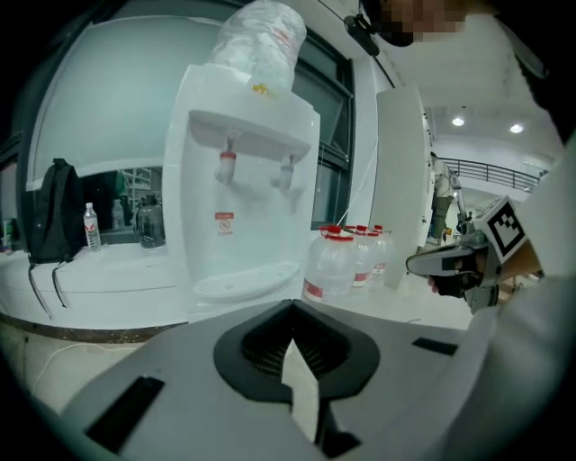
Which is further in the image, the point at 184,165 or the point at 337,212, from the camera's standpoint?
the point at 337,212

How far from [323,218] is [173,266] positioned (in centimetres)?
149.1

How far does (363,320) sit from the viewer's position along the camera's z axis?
2.69 inches

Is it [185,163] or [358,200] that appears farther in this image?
[358,200]

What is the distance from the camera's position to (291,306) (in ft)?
0.33

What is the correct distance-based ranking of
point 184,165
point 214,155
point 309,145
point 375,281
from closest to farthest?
point 184,165, point 214,155, point 309,145, point 375,281

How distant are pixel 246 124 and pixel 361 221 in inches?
50.62

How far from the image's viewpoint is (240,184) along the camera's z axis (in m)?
0.24

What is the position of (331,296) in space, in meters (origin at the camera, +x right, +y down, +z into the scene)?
(0.196, 0.303, 0.581)

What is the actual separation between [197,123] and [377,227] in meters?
1.17

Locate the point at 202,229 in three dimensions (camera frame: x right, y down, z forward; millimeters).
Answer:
(-151, -4, 215)

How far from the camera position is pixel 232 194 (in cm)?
23.6

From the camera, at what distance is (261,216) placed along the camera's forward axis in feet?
0.92

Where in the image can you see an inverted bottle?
(262,40)

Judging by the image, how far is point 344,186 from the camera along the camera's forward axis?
131.5 centimetres

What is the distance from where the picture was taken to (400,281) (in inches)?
36.91

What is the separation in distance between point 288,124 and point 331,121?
4.680 ft

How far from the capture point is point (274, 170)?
0.899ft
